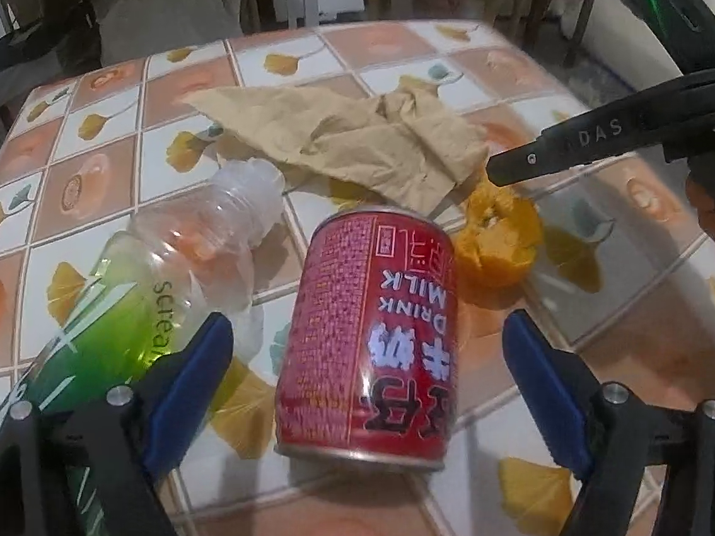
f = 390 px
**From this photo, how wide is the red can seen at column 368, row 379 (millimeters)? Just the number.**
57

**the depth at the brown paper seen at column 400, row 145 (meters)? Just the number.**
0.233

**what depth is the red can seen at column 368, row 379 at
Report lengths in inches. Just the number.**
4.1

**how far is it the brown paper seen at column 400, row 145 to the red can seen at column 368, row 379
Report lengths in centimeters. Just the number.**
15.9

